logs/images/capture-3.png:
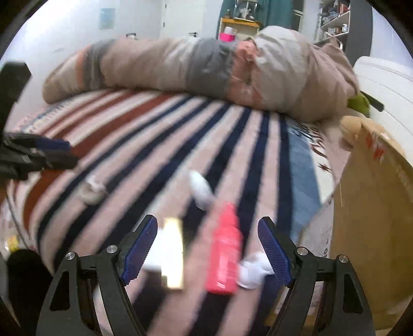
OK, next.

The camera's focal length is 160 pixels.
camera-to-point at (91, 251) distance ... 5.8 inches
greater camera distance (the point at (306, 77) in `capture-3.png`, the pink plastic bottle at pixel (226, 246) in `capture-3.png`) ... the point at (306, 77) in `capture-3.png`
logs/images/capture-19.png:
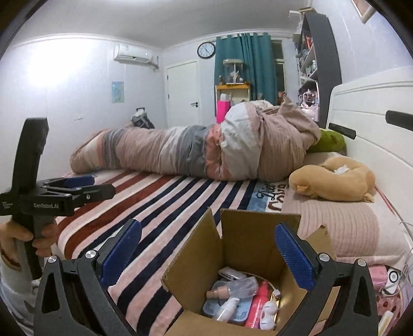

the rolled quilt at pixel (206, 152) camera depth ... 28.3 inches
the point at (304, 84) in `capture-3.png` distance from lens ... 14.2 inches
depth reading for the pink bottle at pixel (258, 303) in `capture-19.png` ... 7.9 inches
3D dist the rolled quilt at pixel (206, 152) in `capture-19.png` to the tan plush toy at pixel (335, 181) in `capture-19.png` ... 21.3 inches
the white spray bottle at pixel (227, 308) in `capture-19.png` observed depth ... 7.4 inches
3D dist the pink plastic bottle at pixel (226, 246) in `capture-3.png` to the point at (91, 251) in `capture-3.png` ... 6.6 inches
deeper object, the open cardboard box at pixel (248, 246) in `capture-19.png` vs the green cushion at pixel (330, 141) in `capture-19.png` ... the green cushion
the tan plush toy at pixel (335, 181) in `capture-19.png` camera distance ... 14.2 inches
